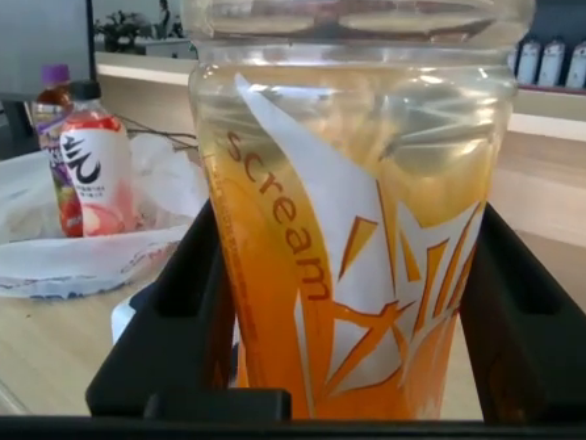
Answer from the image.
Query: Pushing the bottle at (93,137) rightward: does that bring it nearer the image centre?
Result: Yes.
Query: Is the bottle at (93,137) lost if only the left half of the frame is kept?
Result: No.
